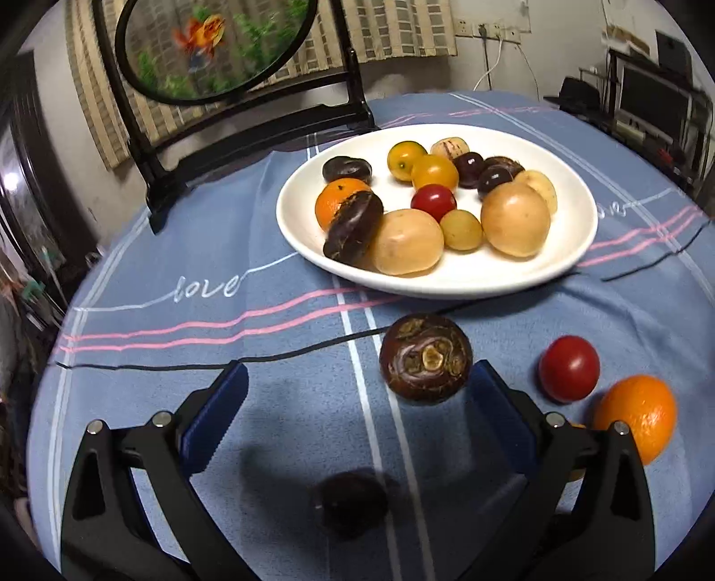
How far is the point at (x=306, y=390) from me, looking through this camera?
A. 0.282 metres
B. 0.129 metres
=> B. 0.129 metres
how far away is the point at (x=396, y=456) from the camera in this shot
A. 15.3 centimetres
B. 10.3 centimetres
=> B. 10.3 centimetres
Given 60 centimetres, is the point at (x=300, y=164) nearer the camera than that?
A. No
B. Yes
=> B. Yes
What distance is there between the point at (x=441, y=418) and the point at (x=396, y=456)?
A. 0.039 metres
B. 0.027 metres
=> B. 0.027 metres
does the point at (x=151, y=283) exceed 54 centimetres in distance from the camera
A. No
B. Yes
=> A. No
